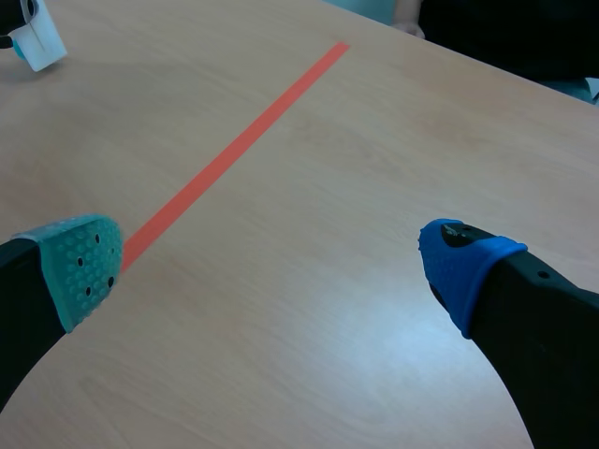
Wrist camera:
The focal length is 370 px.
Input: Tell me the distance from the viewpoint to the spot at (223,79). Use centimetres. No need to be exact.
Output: 47 cm, roughly.
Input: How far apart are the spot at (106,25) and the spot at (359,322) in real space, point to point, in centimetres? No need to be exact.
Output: Roughly 53 cm in a straight line.
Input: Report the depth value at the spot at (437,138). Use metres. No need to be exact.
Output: Looks like 0.45 m.
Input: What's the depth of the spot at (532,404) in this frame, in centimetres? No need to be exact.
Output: It's roughly 7 cm from the lens.
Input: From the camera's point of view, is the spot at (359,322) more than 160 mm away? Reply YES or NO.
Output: YES
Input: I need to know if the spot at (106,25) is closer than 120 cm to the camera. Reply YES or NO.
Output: YES
